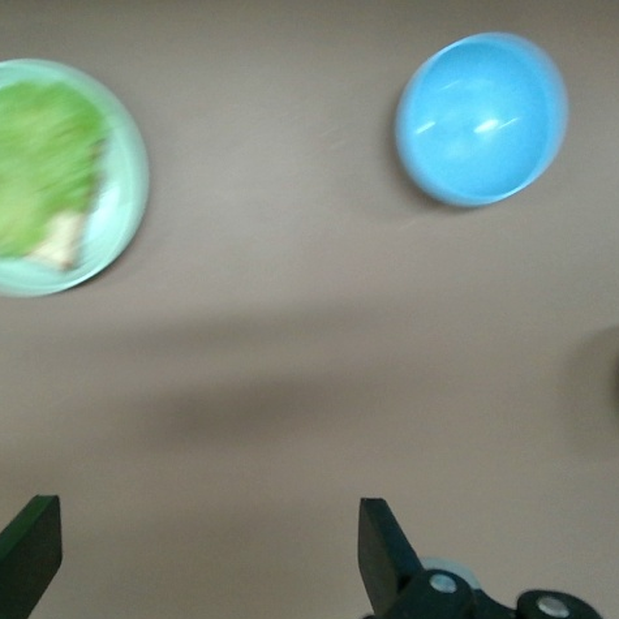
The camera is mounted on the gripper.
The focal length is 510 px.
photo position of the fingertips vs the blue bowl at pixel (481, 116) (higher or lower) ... lower
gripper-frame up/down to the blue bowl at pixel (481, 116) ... up by 0.22 m
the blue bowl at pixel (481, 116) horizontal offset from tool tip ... right by 0.23 m
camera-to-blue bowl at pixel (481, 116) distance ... 0.46 m
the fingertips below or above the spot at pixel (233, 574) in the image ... above
